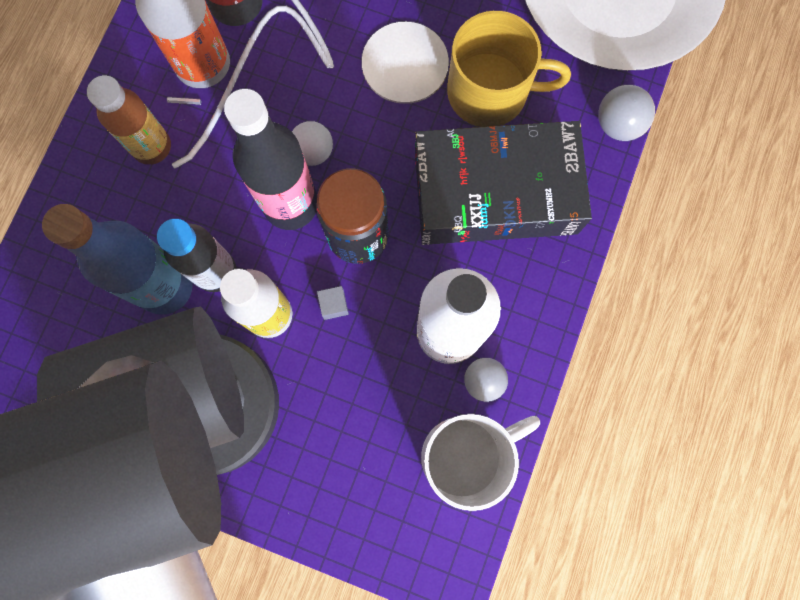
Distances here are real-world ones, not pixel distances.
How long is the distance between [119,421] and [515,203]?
1.514 feet

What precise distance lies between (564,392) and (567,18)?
2.980 feet

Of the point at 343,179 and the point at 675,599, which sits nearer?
the point at 343,179

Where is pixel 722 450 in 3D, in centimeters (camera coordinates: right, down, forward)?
(67.1, 31.3, 152.2)

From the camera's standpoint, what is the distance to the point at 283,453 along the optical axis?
0.731 meters

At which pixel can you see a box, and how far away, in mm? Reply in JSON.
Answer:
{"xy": [501, 182], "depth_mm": 720}

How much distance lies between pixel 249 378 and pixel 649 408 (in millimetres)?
1076

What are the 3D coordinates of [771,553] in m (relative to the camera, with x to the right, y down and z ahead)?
(0.754, 0.514, 1.485)

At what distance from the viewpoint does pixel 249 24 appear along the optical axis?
32.07 inches

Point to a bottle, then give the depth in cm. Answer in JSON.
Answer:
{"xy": [129, 120], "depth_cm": 69.2}

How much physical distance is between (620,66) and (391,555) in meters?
0.559

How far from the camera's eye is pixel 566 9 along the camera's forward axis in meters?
0.811

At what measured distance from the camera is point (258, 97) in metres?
0.552

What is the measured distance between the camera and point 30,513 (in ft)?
1.144

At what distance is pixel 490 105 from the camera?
2.424ft

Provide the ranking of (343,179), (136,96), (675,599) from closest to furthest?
(343,179) → (136,96) → (675,599)

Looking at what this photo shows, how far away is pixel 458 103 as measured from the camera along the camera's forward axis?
770 millimetres

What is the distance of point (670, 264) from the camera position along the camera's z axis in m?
1.593

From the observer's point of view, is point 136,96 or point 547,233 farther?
point 547,233
